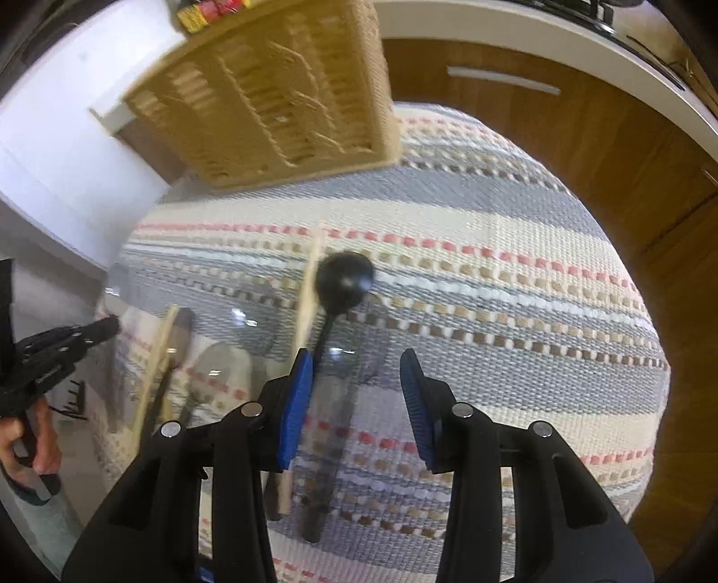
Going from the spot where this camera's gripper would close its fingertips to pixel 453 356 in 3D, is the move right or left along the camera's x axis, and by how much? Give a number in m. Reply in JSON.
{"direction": "right", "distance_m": 0.054}

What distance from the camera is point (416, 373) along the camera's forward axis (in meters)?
0.103

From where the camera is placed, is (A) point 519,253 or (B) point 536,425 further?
(A) point 519,253

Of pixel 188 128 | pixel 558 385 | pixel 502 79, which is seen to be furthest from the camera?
pixel 502 79

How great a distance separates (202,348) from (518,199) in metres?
0.263

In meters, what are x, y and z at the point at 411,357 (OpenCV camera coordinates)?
(0.023, 0.028, 0.115)

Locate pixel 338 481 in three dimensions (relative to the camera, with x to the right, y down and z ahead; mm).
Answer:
(-12, 115, 139)

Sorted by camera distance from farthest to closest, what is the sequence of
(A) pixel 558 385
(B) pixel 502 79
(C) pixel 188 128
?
1. (B) pixel 502 79
2. (C) pixel 188 128
3. (A) pixel 558 385

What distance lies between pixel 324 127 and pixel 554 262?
180 mm

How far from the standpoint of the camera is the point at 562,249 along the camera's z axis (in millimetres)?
152

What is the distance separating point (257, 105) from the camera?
0.457 ft

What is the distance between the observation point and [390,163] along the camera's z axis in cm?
19.9

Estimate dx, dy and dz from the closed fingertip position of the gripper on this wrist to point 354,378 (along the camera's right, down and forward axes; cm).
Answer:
(-0.3, 1.4, 2.9)

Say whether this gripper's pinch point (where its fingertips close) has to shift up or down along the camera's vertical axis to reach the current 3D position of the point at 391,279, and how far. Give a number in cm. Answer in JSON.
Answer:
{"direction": "up", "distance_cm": 4.4}

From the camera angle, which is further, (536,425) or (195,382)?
(195,382)

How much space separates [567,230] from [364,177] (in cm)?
16.1

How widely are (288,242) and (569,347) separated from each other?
0.208 metres

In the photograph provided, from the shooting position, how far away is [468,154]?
0.189m

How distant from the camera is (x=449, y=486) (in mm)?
125

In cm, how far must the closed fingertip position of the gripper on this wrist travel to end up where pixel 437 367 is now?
5.0

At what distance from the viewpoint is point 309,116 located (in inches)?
6.01

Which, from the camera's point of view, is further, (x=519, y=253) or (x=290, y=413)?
(x=519, y=253)

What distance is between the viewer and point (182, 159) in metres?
0.189

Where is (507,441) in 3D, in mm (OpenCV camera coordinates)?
(45, 45, 65)

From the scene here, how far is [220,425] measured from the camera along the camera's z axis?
0.223 feet

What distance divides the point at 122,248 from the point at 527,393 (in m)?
0.448

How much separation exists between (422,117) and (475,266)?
15.3 centimetres
